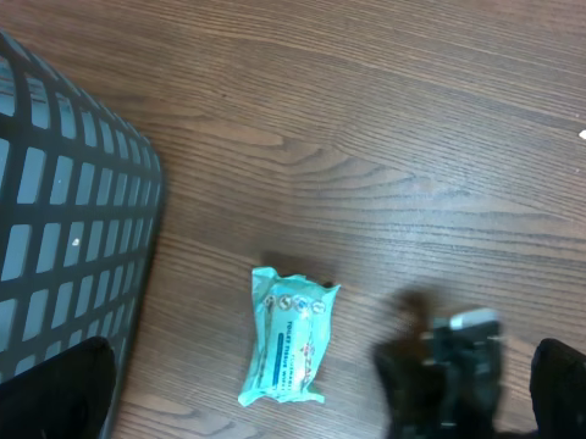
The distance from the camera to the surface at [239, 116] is 40 centimeters.
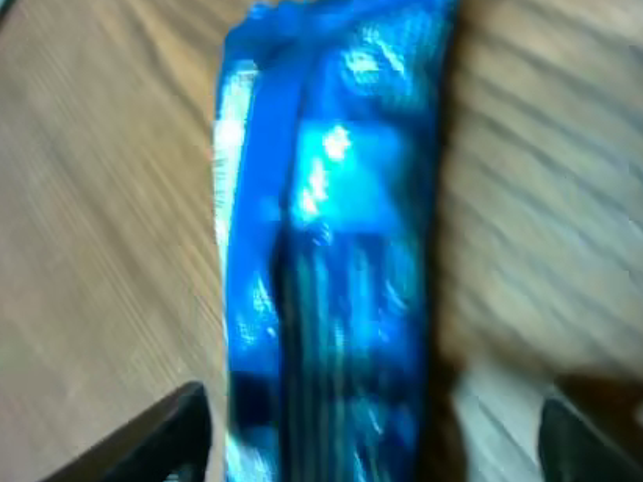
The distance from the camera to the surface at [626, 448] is 6 centimeters.
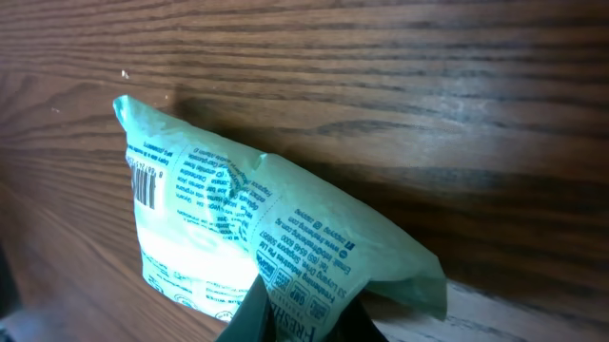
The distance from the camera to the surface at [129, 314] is 23 centimeters.
